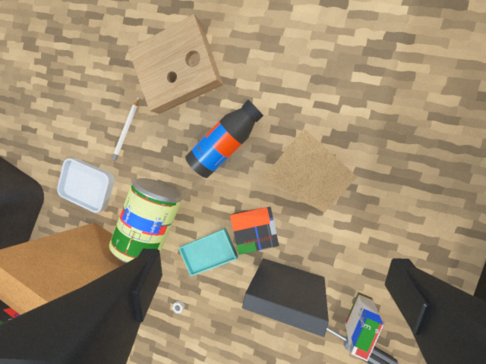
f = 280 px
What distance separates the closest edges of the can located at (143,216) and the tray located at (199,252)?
Roughly 2.3 cm.
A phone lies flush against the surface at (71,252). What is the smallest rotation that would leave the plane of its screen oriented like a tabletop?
Roughly 90°.
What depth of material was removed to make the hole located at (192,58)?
Roughly 1.1 cm.
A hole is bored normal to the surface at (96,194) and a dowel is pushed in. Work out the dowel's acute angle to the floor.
Roughly 90°.
